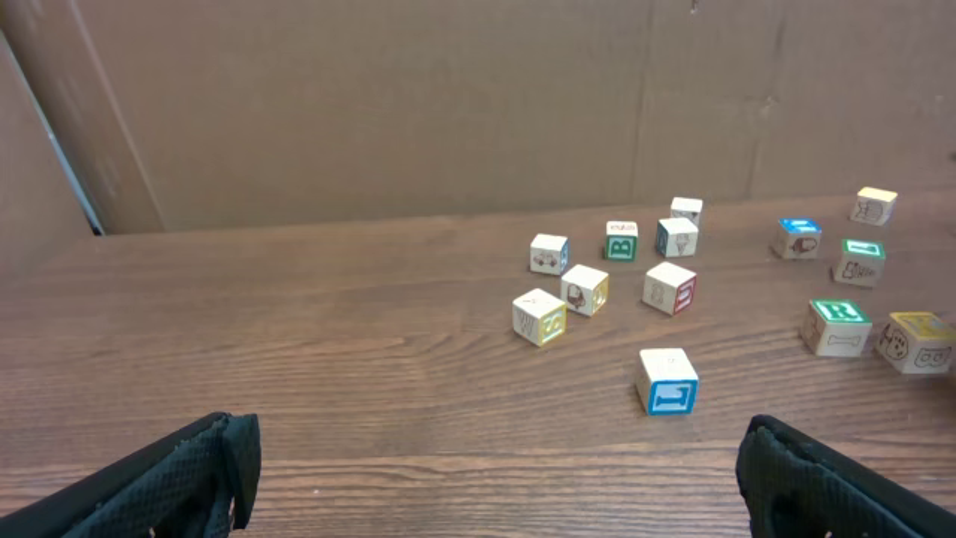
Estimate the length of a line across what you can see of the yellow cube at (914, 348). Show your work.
Physical size ~ 4.4 cm
Opposite edges: (914, 311), (914, 374)
Size in the image = 374 - 311 = 63 px
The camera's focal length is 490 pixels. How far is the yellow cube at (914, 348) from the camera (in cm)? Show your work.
Distance from the camera = focal length * physical size / size in the image = 490 * 4.4 / 63 = 34.2 cm
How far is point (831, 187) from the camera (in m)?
0.606
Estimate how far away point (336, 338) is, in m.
0.411
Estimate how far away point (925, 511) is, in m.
0.060
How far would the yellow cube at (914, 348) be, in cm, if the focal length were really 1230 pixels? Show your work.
Distance from the camera = focal length * physical size / size in the image = 1230 * 4.4 / 63 = 85.9 cm
